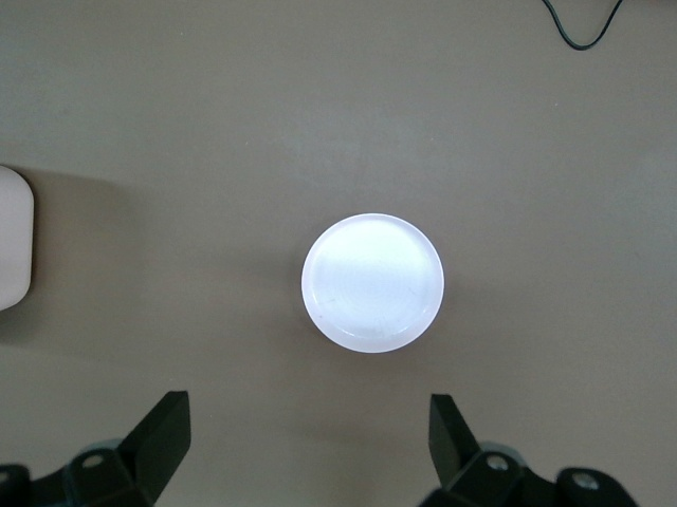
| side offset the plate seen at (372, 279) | Right by 56 millimeters |
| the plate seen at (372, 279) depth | 545 millimeters |
